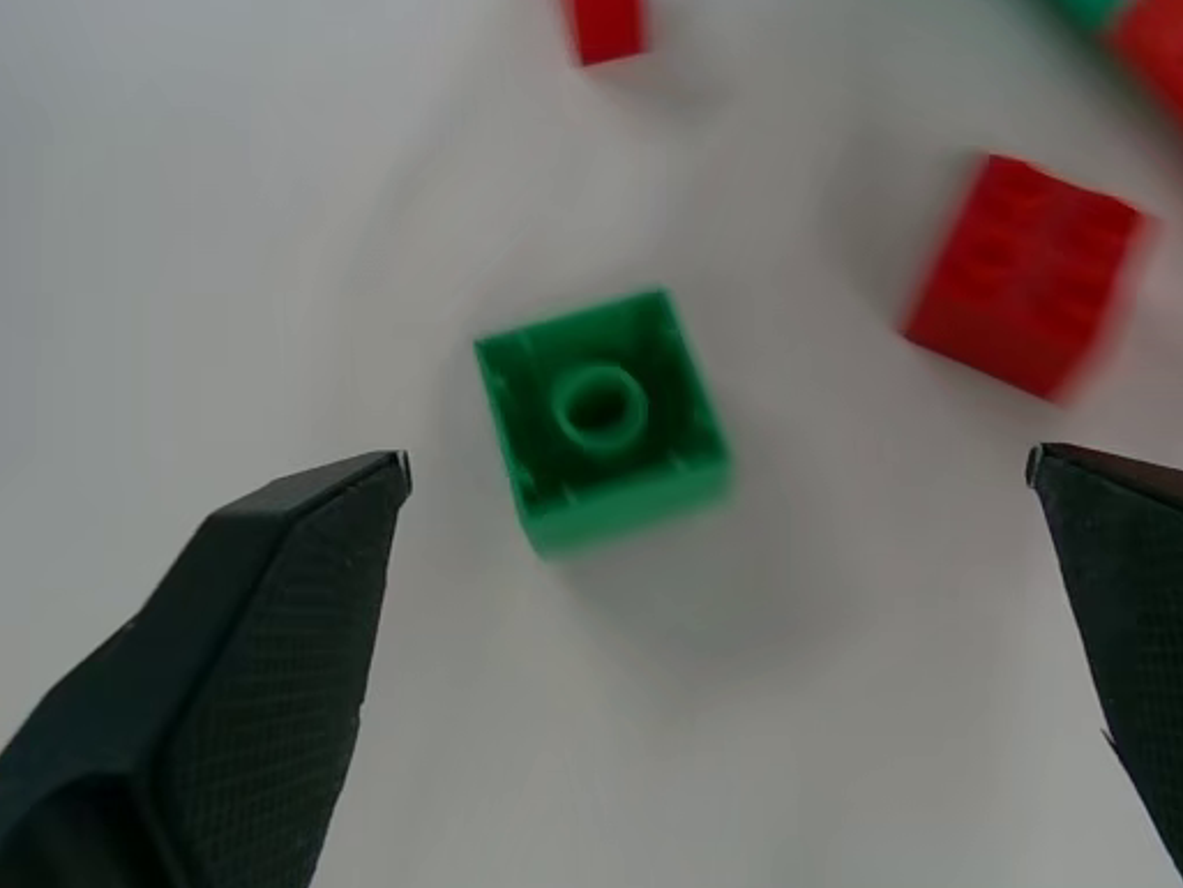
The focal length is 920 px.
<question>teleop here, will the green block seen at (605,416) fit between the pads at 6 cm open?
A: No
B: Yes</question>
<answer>B: Yes</answer>
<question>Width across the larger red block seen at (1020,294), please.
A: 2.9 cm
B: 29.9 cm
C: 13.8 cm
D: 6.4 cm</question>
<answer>A: 2.9 cm</answer>
